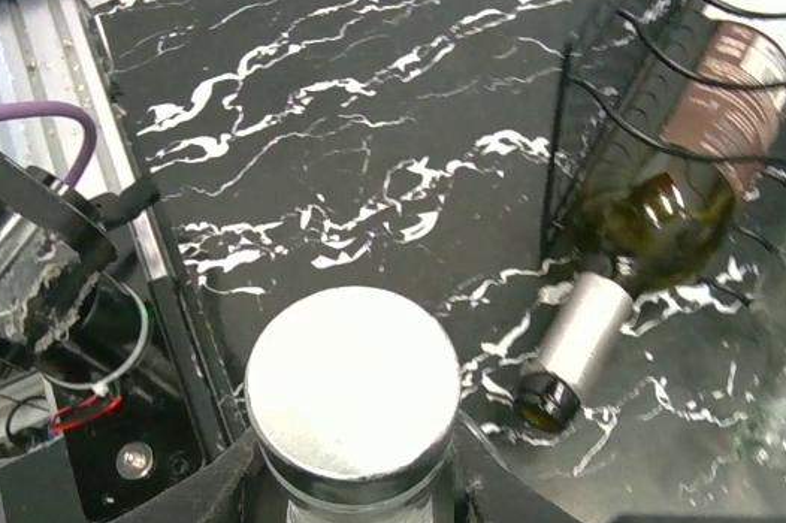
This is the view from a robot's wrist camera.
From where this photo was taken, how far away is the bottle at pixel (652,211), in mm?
290
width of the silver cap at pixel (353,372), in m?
0.032
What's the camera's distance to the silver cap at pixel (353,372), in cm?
9.9
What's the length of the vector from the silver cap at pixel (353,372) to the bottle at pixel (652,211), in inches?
9.3
